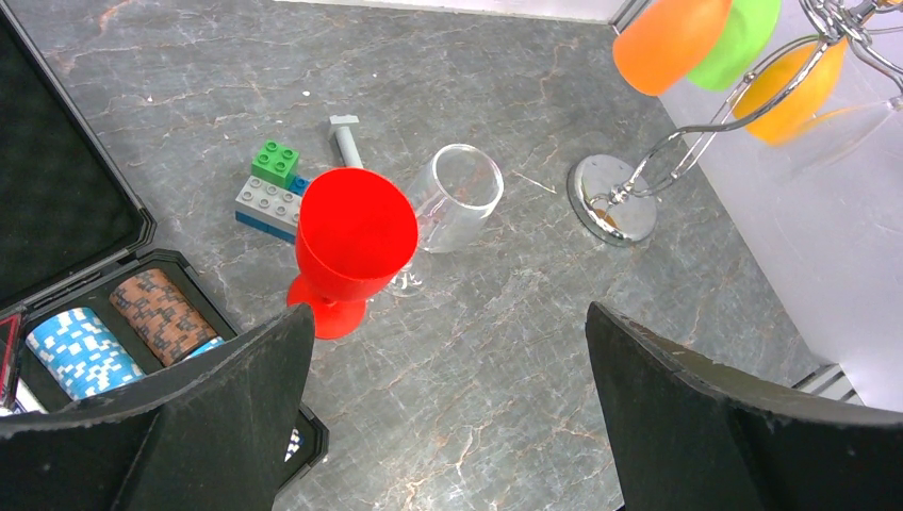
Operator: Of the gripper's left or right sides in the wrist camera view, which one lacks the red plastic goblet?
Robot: Right.
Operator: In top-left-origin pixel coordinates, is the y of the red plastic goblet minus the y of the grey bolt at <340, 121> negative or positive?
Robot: Positive.
